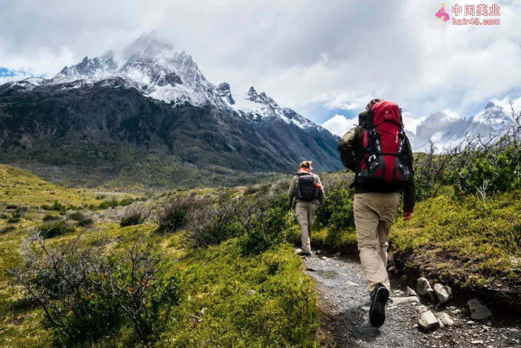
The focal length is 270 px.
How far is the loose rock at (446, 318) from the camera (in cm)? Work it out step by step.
Edge pixels: (438, 312), (451, 325)
Actual size ≈ 24.1 cm
Apparent size = √((451 - 438)² + (325 - 312)²) = 18 px
Distance from the camera = focal length · actual size / apparent size = 270 · 24.1 / 18 = 361.5 cm
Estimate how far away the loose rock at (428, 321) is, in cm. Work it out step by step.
Edge pixels: (418, 325), (436, 317)
Actual size ≈ 24.1 cm
Apparent size = √((436 - 418)² + (325 - 317)²) = 20 px
Distance from the camera = focal length · actual size / apparent size = 270 · 24.1 / 20 = 325.4 cm
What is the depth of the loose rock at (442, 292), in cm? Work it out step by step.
Edge pixels: (440, 283), (440, 304)
Actual size ≈ 29.4 cm
Apparent size = 304 - 283 = 21 px
Distance from the camera = focal length · actual size / apparent size = 270 · 29.4 / 21 = 378.0 cm
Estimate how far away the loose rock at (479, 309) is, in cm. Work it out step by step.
Edge pixels: (468, 309), (490, 309)
Actual size ≈ 27.3 cm
Apparent size = 490 - 468 = 22 px
Distance from the camera = focal length · actual size / apparent size = 270 · 27.3 / 22 = 335.0 cm
